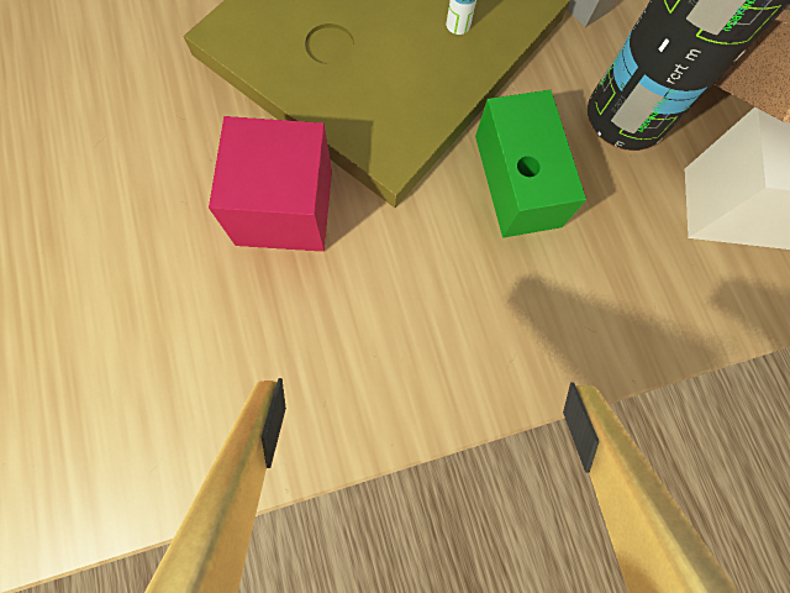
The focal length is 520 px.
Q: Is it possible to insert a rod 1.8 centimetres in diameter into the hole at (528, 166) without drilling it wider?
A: No
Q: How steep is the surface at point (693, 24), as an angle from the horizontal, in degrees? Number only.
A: 90
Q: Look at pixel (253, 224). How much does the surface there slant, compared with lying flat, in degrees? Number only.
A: 90
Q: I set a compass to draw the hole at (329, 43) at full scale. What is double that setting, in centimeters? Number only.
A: 3.1
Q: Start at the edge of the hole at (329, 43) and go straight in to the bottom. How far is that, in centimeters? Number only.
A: 0.3
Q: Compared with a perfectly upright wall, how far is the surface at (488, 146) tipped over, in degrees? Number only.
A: 0
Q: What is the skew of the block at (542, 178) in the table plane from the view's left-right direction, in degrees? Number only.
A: 79
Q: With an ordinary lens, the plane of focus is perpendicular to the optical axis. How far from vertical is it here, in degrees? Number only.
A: 74
